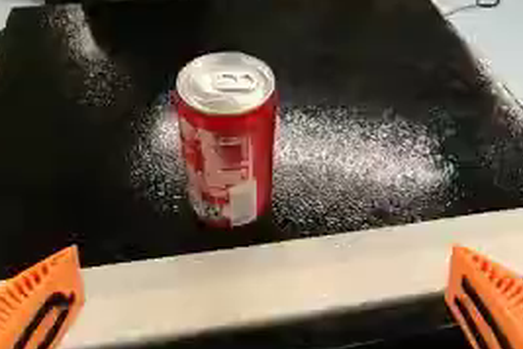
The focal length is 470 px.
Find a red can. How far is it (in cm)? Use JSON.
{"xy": [226, 89], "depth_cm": 26.4}
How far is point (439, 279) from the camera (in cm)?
29.3
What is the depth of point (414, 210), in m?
0.332
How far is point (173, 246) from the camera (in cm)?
30.9
